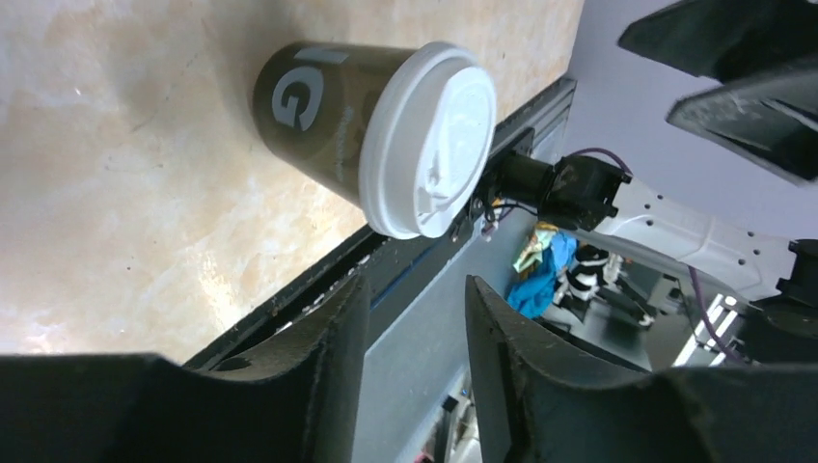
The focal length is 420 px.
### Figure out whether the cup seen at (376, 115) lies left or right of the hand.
left

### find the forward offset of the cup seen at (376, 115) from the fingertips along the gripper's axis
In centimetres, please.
5.1 cm

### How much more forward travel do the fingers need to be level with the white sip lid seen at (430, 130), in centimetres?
4.7 cm

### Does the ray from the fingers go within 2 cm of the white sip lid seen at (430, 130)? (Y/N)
N

